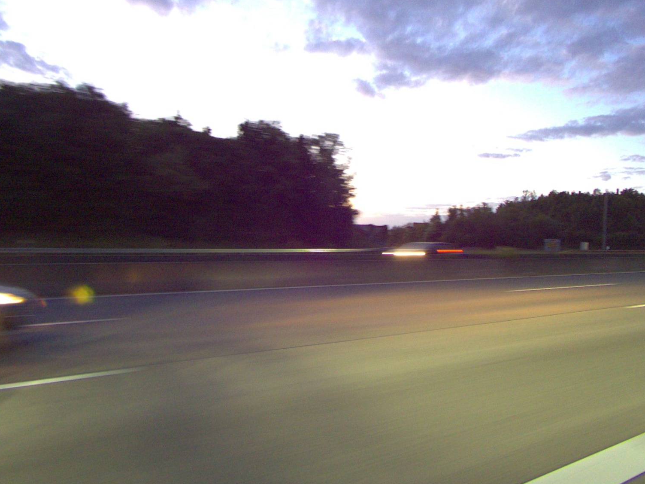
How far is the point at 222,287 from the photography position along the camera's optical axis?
13052mm

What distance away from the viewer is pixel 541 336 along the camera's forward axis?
6.79 metres

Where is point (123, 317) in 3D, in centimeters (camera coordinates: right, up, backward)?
(-379, -139, -824)

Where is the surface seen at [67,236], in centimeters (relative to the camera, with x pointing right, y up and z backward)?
(-1995, 42, -3399)

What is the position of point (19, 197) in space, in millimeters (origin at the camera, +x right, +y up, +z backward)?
(-21928, 3087, -31699)

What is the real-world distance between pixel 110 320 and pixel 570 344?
25.7ft

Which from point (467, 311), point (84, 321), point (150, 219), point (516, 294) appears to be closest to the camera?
point (84, 321)

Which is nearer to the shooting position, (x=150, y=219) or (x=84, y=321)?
(x=84, y=321)

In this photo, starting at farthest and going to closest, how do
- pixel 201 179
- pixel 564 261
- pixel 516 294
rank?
pixel 201 179
pixel 564 261
pixel 516 294

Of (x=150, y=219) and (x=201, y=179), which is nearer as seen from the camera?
(x=150, y=219)

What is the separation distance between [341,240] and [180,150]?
2373cm

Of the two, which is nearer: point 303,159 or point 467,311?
point 467,311

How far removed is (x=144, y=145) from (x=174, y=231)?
916cm

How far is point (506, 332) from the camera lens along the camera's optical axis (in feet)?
23.1

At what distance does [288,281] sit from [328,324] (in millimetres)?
6617

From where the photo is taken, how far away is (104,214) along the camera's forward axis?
3566 centimetres

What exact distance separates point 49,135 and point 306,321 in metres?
33.1

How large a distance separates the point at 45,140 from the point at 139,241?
971 cm

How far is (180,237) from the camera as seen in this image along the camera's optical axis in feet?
128

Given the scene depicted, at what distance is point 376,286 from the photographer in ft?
46.5

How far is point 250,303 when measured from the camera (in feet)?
33.3

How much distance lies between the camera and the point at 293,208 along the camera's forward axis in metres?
47.4

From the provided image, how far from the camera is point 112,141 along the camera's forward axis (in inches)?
1368
